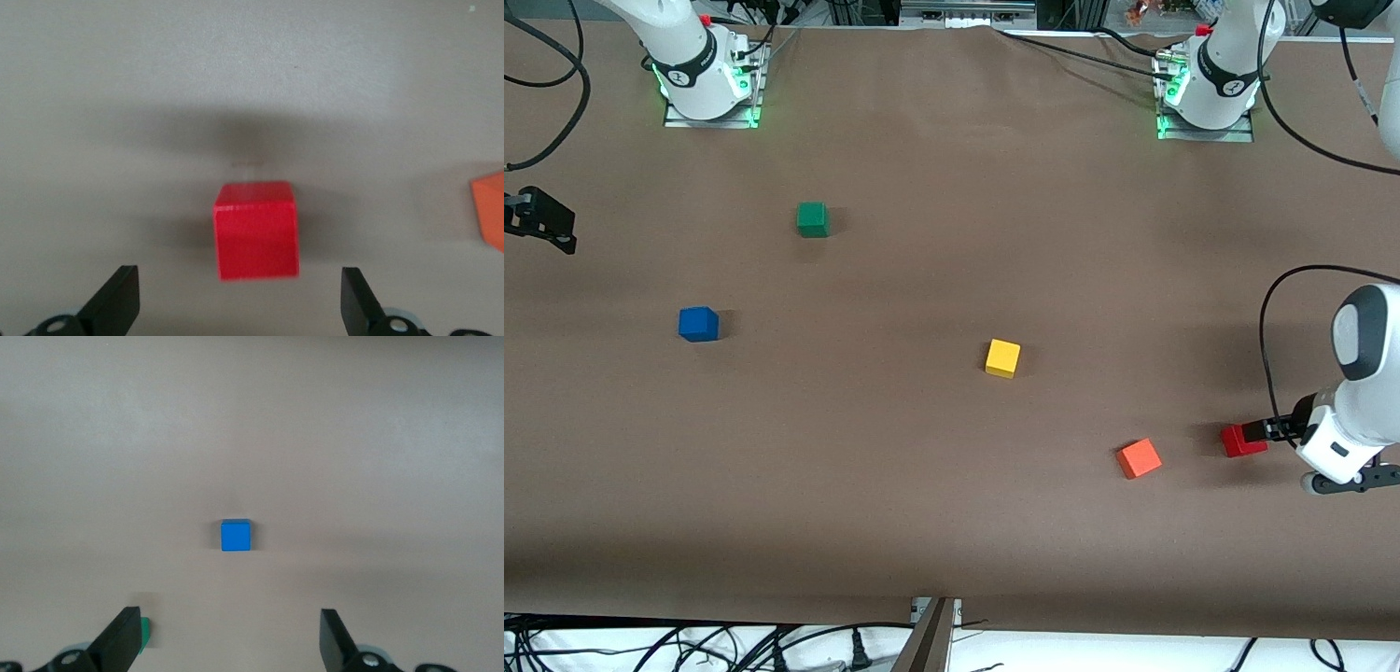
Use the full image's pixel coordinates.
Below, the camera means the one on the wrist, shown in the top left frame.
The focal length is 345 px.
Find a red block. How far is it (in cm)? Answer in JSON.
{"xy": [256, 231], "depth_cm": 21.1}
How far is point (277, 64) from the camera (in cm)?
24.4
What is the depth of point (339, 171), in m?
0.256
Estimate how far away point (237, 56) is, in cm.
24.3
